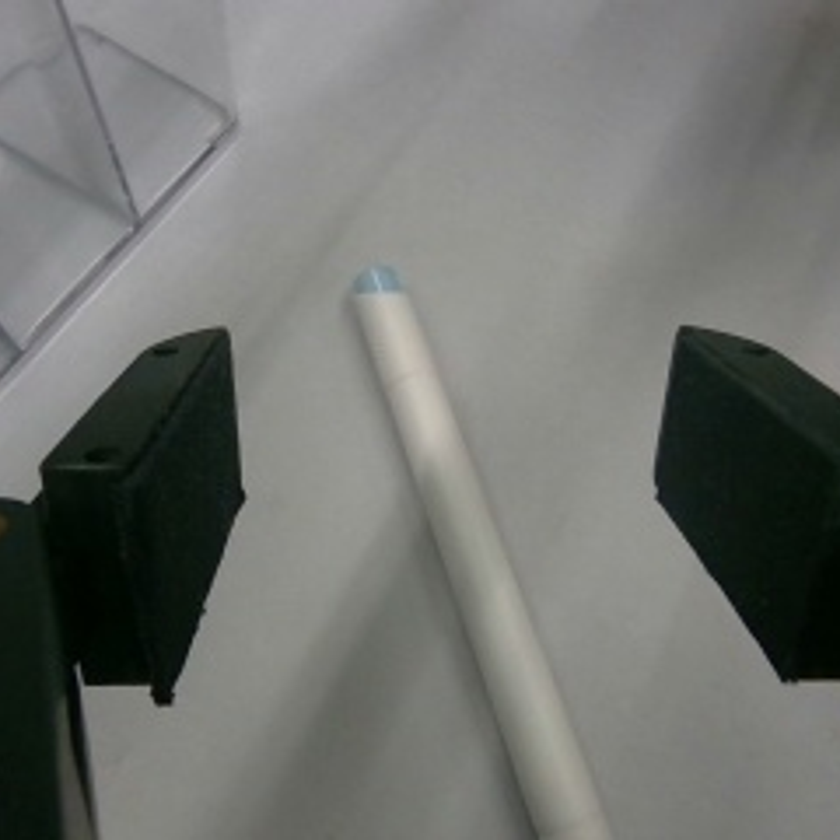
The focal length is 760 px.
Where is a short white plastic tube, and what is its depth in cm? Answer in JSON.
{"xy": [551, 768], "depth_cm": 13.7}
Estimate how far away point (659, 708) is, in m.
0.154
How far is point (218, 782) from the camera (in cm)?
14.3
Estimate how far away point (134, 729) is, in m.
0.145
